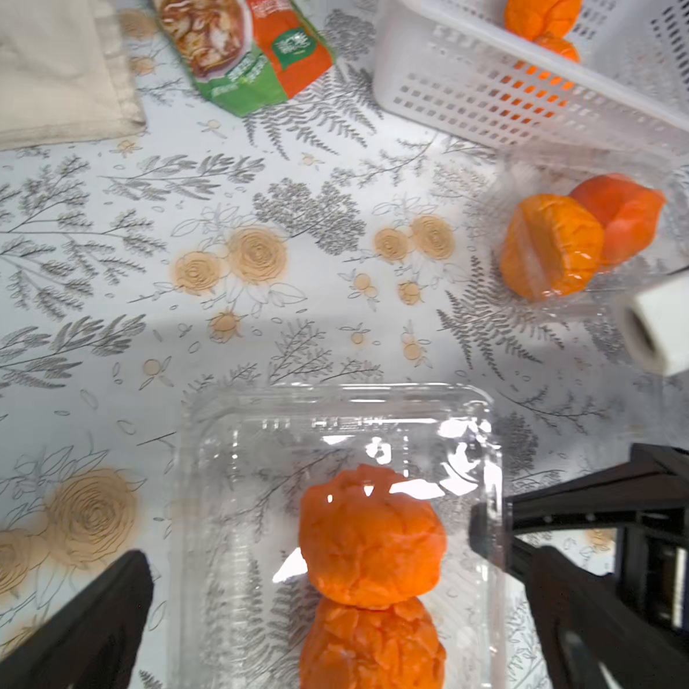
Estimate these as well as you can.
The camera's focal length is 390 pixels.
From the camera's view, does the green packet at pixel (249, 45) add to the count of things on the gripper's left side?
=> yes
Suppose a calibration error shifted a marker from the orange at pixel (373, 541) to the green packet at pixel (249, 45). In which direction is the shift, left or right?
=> left
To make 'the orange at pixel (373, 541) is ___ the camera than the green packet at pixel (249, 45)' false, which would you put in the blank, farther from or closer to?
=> farther from
